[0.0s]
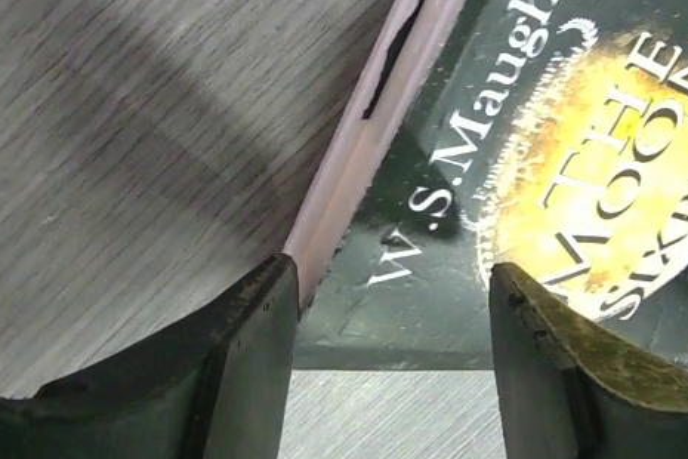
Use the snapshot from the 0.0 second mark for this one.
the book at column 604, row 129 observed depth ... 6.1 inches
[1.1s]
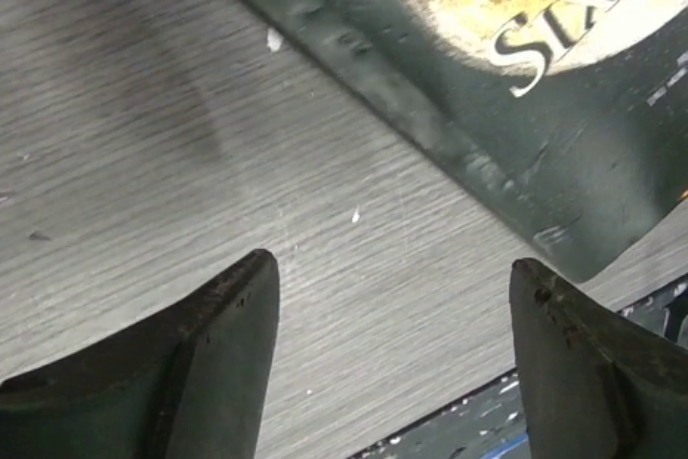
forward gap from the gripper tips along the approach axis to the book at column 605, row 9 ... 2.0 inches
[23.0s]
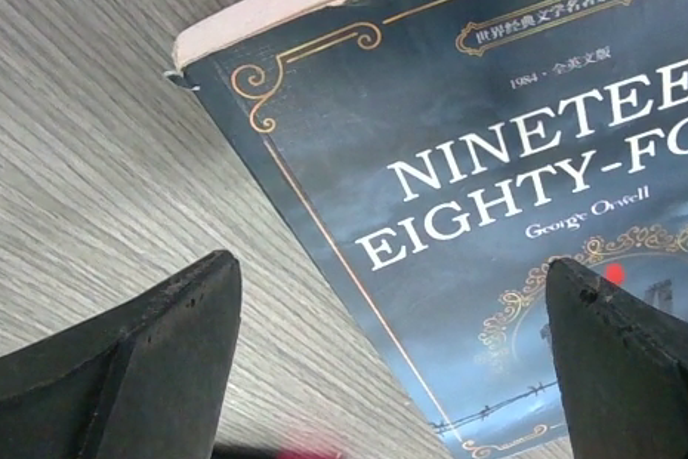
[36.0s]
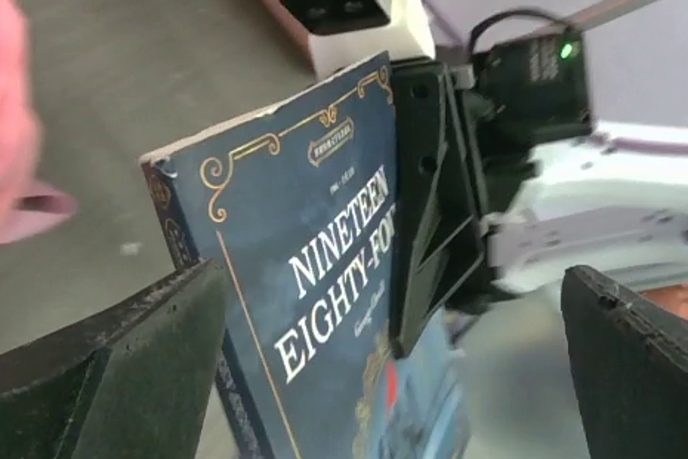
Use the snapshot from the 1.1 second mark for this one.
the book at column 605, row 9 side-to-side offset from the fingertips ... right by 2.1 inches
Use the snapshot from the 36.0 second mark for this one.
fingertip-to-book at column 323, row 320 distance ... 2.9 inches
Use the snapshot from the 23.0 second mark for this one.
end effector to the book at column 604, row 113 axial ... 1.1 inches
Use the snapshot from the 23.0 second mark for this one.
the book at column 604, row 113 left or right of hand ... right
